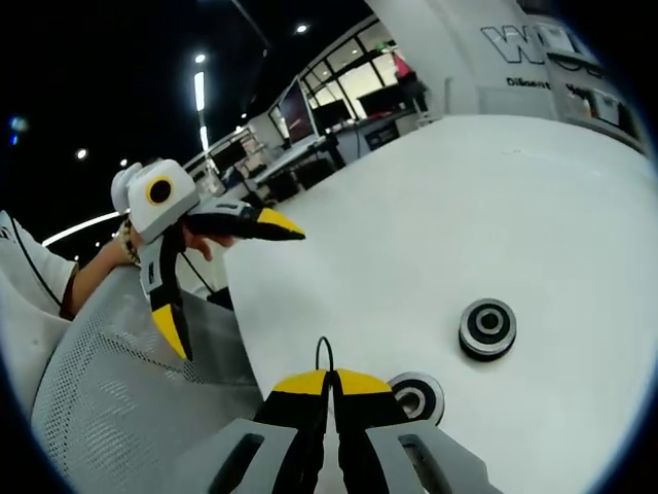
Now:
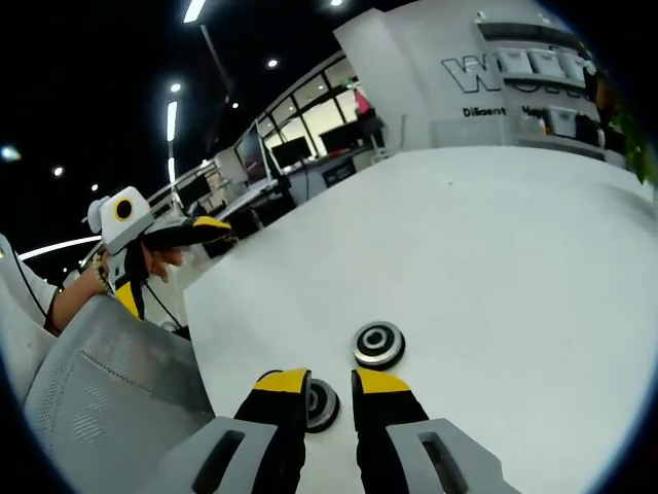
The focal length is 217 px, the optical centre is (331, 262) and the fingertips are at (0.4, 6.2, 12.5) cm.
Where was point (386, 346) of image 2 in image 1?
[501, 333]
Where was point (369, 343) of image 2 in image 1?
[483, 326]
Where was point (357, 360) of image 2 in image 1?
[463, 346]
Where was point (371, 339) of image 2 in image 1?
[485, 321]
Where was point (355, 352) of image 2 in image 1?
[464, 336]
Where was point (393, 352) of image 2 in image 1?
[509, 340]
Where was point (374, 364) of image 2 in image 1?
[487, 355]
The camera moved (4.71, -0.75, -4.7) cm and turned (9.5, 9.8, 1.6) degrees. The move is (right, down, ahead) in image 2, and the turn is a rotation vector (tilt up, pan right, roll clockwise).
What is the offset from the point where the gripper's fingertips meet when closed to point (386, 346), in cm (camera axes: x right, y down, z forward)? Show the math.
Match in image 1: (501, 333)
Lens distortion: too large to triangulate
Estimated depth ≈ 15.6 cm
Right of the camera ≈ 4.2 cm
Down from the camera ≈ 6.5 cm
From the fingertips = (right, down, depth) - fingertips = (4.2, 6.5, 15.6) - (0.4, 6.2, 12.5) = (3.8, 0.3, 3.1) cm
If I closed now, would that point be between the fingertips? no
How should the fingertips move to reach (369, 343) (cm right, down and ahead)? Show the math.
Match in image 1: (483, 326)
Lens distortion: too large to triangulate
Estimated depth ≈ 16.4 cm
Right of the camera ≈ 3.1 cm
Down from the camera ≈ 6.5 cm
From the fingertips = (right, down, depth) - fingertips = (3.1, 6.5, 16.4) - (0.4, 6.2, 12.5) = (2.7, 0.3, 3.9) cm
If I closed now, would that point be between the fingertips? no
